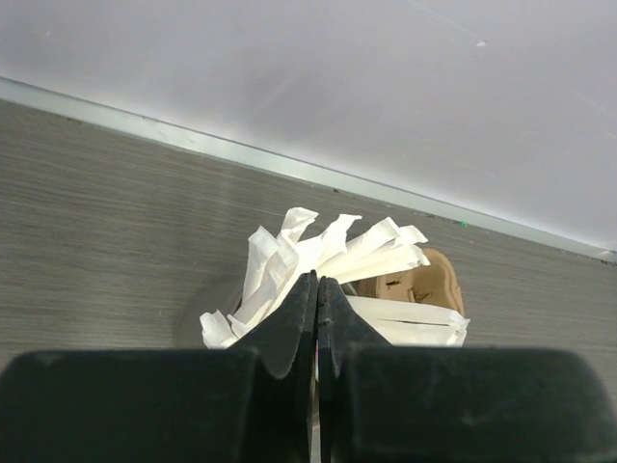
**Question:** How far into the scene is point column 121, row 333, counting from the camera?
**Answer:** 357 millimetres, roughly.

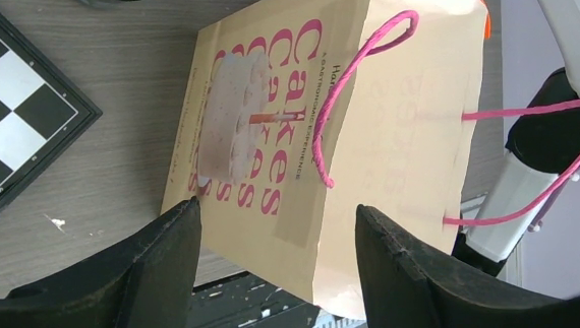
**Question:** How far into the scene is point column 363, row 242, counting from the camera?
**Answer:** 129 millimetres, roughly.

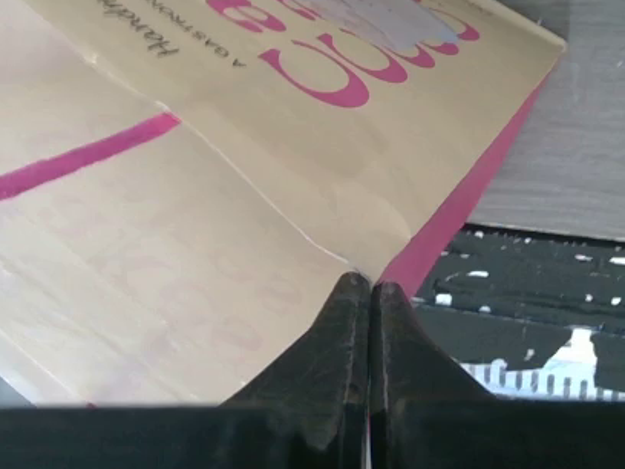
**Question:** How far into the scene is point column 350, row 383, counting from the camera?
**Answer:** 87 millimetres, roughly.

